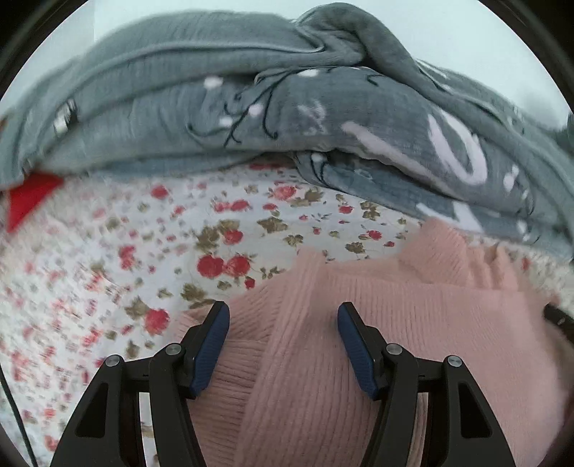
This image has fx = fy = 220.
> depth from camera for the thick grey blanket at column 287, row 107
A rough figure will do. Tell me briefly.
Depth: 17 centimetres.
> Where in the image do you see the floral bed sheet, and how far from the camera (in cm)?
column 233, row 234, 19 centimetres
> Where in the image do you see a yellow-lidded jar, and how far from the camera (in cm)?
There isn't a yellow-lidded jar in this view.
